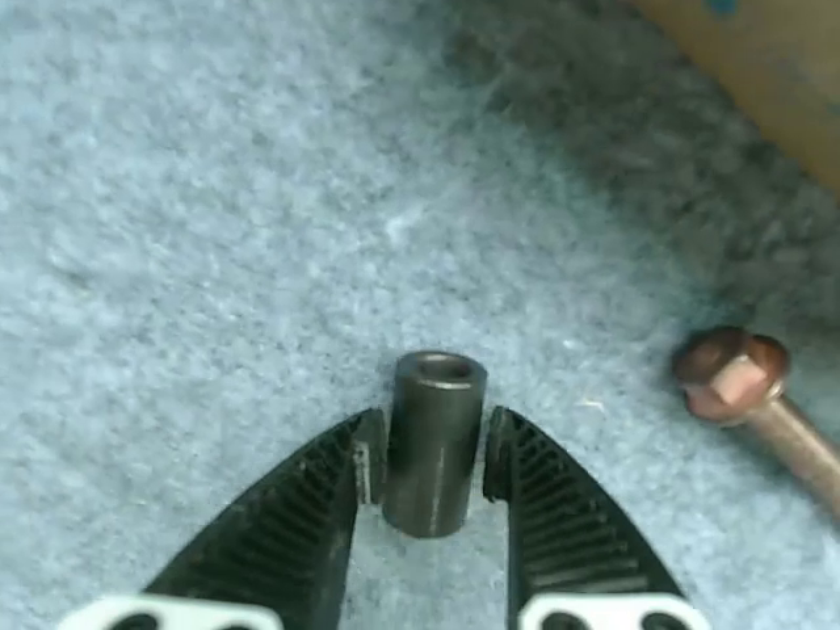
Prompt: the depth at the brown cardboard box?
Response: 3.2 in or so.

